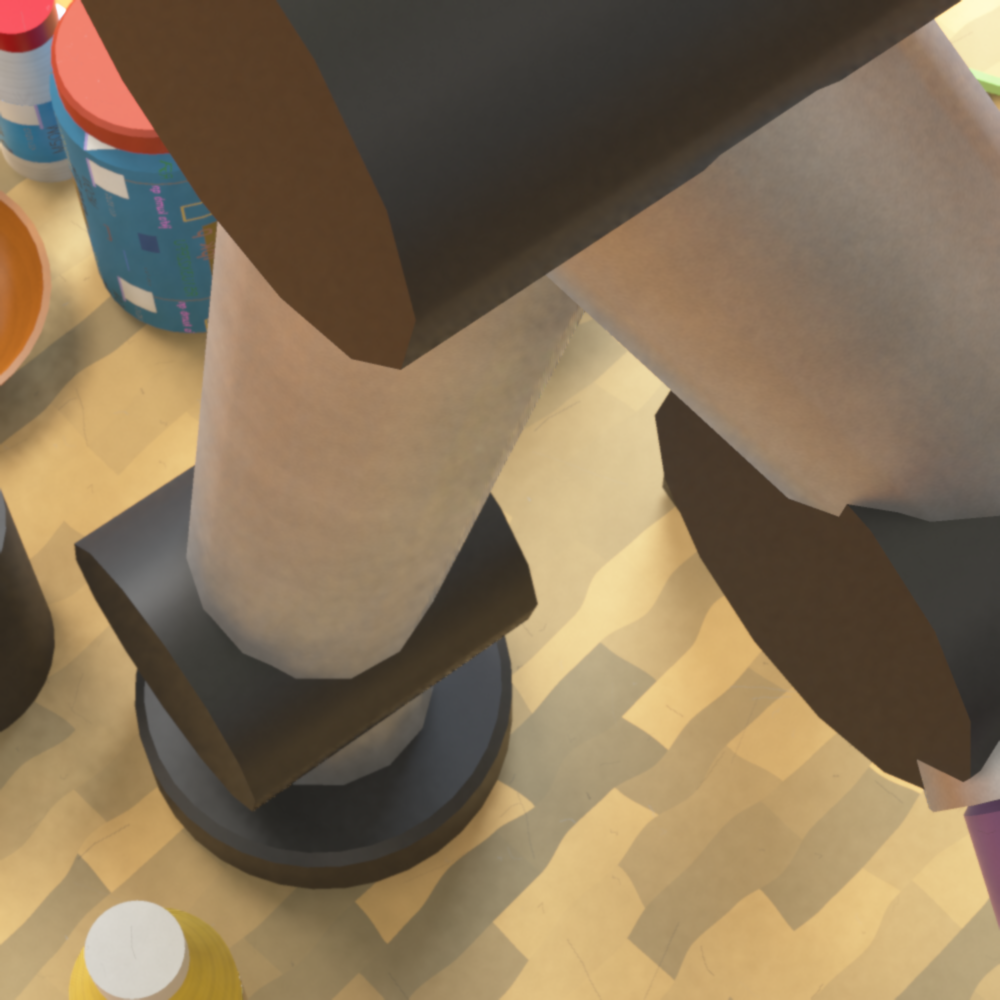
depth to point column 521, row 647:
101cm
line length point column 465, row 656 to point column 380, row 601:
15cm
which farther point column 67, row 603 or point column 516, row 106:
point column 67, row 603
camera range to point column 465, row 656:
88cm
camera-to-point column 293, row 763 distance:
85cm
point column 293, row 763 to point column 516, row 106 dist:
51cm
point column 43, row 514 vs point column 380, row 601 farther:
point column 43, row 514
